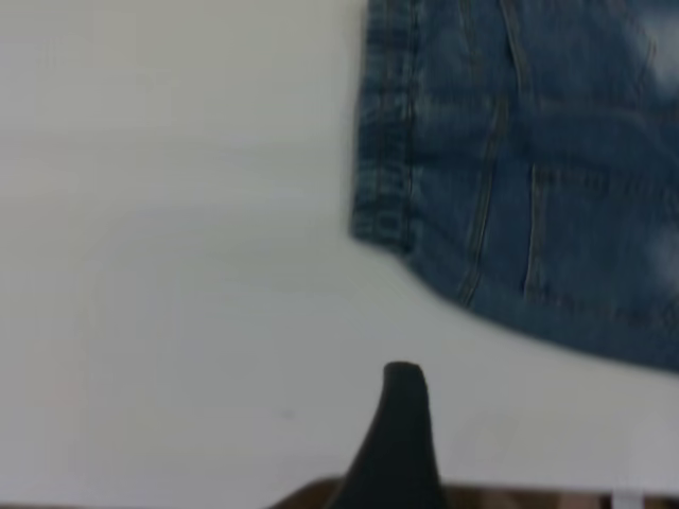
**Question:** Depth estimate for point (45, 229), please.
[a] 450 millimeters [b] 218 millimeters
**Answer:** [a]

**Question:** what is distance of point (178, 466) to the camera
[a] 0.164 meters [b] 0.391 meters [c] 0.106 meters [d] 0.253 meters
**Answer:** [b]

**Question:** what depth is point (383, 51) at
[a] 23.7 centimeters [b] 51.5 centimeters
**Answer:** [b]

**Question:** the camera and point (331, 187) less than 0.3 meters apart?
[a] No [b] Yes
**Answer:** [a]

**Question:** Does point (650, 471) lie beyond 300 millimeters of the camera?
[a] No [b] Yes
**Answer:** [b]

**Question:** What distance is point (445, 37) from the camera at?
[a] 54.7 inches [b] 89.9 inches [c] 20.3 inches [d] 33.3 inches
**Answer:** [c]

